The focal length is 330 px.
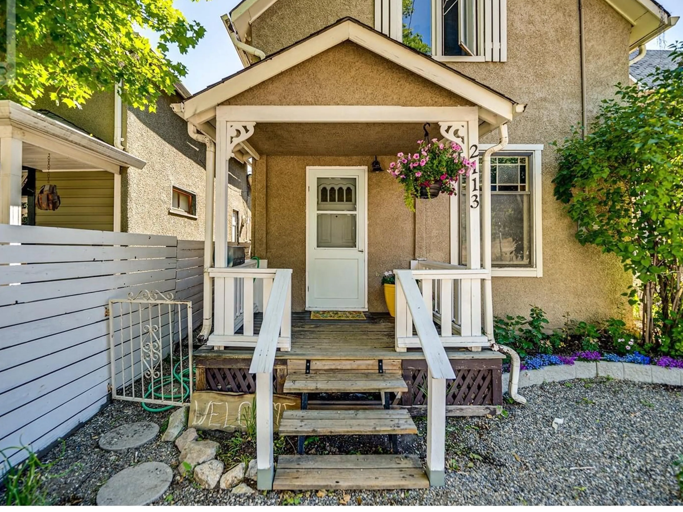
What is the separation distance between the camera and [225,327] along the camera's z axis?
3253 mm

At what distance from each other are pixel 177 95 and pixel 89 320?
5.49m

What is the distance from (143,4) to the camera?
414cm

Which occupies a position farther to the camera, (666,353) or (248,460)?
(666,353)

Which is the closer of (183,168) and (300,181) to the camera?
(300,181)

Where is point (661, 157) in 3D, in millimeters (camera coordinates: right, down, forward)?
(3435, -1072, 3761)

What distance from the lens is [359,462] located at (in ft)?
7.99

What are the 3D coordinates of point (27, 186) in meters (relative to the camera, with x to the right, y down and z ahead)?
(-5.11, -1.13, 5.01)

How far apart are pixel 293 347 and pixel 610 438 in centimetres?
285

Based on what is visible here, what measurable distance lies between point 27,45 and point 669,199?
7.51 m

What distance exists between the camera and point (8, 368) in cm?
220

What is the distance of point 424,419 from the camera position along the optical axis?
3.22m

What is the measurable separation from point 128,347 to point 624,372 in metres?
5.71

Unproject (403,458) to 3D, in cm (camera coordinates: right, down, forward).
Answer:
(44, 146, 250)

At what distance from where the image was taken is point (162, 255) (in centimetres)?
435

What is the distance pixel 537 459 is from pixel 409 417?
3.33 feet

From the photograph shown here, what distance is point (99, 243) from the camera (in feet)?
10.1

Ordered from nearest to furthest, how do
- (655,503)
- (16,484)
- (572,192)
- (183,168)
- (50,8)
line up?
1. (16,484)
2. (655,503)
3. (50,8)
4. (572,192)
5. (183,168)

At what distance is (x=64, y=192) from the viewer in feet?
18.0

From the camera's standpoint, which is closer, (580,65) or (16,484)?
(16,484)

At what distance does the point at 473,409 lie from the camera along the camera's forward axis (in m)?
3.30

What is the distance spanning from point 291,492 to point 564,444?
227 cm

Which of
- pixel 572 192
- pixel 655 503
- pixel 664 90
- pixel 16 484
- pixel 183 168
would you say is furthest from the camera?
pixel 183 168
